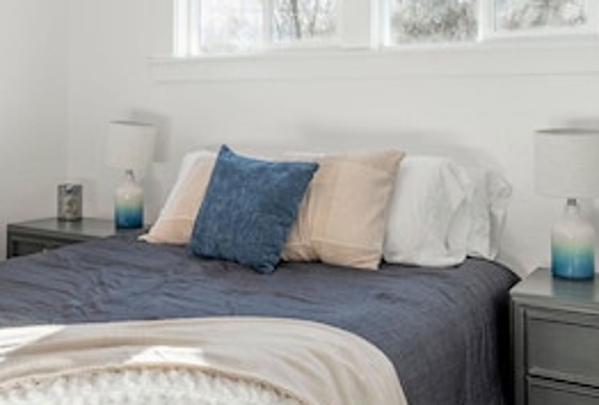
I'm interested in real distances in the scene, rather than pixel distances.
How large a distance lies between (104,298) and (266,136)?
1.64 meters

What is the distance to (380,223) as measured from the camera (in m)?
3.15

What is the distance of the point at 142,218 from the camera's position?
410 centimetres

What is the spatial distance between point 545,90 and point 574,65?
0.14 m

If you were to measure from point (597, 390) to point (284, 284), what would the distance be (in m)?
1.01

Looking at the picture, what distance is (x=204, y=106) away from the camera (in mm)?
4162

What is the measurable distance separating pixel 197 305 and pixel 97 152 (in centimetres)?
228

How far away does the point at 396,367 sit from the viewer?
2234 millimetres

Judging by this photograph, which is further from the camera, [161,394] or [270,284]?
[270,284]

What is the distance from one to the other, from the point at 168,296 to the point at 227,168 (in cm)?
83

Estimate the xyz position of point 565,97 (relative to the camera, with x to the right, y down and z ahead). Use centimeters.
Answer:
(99, -41, 336)

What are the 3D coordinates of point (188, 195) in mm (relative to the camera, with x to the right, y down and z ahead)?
(-463, -29, 3483)

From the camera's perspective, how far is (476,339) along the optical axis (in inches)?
110

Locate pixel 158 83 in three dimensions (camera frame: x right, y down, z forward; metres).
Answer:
(-0.73, -0.62, 4.29)

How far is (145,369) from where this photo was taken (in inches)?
66.3

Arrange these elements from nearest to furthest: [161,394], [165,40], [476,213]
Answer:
[161,394]
[476,213]
[165,40]

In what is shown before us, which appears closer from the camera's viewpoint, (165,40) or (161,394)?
(161,394)

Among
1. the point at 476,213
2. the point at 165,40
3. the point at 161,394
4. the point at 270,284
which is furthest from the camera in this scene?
the point at 165,40

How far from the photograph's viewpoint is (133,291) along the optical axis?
2647 millimetres

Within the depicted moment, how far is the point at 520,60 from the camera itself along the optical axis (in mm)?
3413

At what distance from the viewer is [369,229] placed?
10.2 feet

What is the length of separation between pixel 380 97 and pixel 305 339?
73.5 inches

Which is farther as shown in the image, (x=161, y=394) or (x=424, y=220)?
(x=424, y=220)
